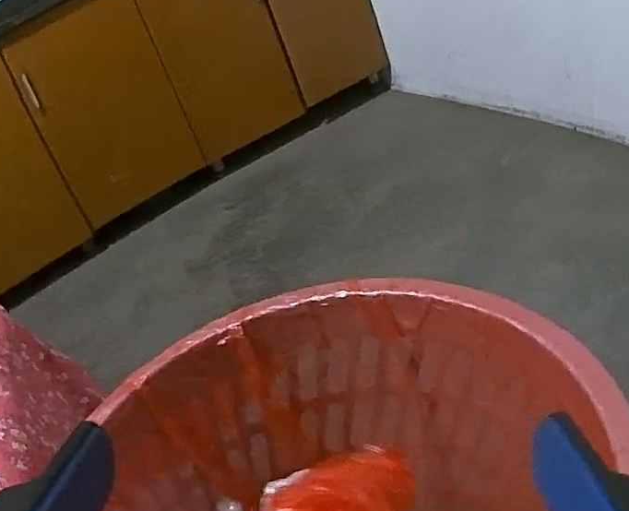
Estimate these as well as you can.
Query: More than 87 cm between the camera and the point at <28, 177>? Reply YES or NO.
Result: YES.
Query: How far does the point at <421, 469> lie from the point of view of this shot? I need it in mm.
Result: 344 mm.
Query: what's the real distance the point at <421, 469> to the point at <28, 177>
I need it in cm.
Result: 148.8 cm.
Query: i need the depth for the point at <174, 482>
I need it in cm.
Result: 30.7 cm.
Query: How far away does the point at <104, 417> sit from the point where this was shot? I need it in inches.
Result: 11.1 in.
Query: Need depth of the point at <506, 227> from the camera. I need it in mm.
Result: 1146 mm.
